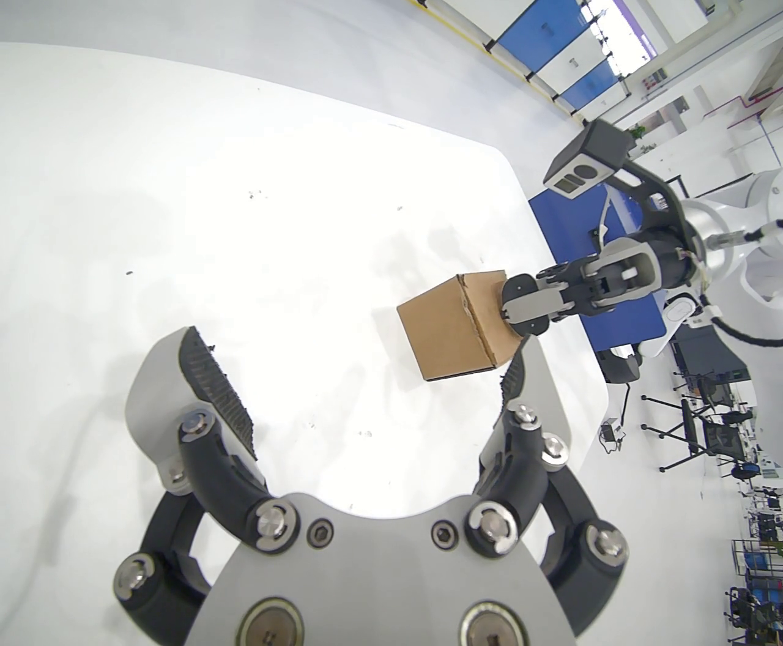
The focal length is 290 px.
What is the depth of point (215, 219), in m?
0.215
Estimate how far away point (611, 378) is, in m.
2.172
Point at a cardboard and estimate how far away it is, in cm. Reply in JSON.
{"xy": [455, 328], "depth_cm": 26.1}
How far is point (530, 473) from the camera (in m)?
0.070
